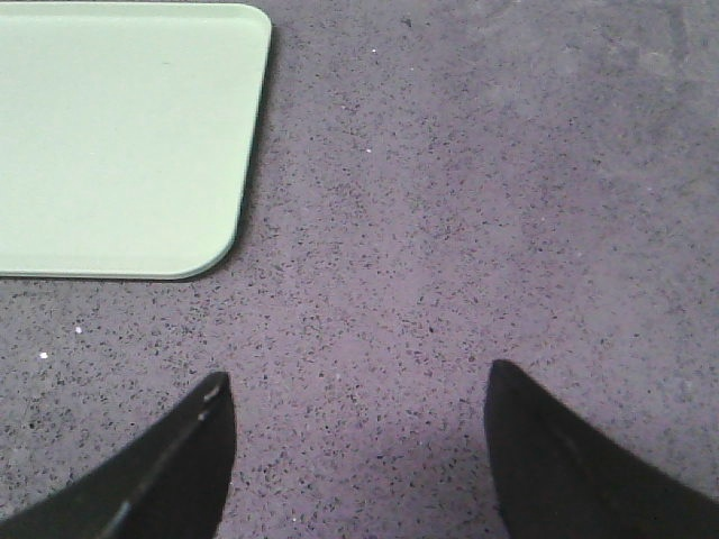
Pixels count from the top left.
How far does the camera sit from the spot at (366, 226)? A rough figure will do.
Answer: The depth is 35 centimetres.
For this image, determine the depth of the spot at (265, 498). A rough figure will do.
Answer: I'd say 27 centimetres.
I'd like the distance from the camera to the spot at (351, 138). A rough figure will do.
Answer: 40 centimetres, roughly.
